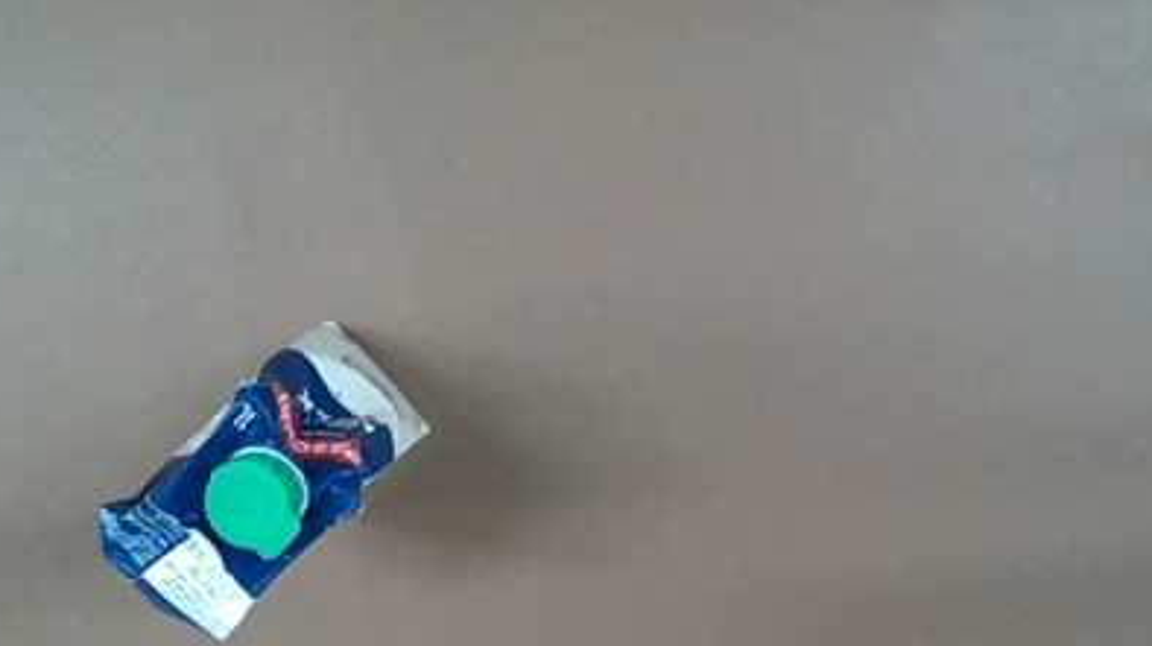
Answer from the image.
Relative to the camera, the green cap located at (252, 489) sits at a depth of 38.0 cm.
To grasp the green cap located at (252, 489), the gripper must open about 3.4 cm.
